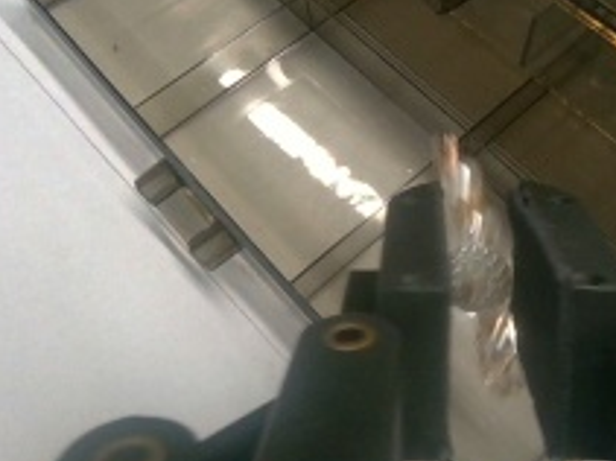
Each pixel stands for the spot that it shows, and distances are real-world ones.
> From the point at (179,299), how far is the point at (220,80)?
About 7.5 centimetres.
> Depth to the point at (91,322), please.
Somewhere near 18.7 centimetres.
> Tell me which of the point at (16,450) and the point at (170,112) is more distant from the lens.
the point at (170,112)
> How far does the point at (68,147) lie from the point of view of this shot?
Roughly 21.2 centimetres from the viewpoint.
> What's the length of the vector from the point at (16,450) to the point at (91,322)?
About 3.5 centimetres, straight-line.
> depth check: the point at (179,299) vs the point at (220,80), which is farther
My answer is the point at (220,80).
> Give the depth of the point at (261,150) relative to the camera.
It's roughly 20.3 centimetres from the lens.
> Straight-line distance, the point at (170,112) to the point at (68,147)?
Best guess: 3.2 centimetres.
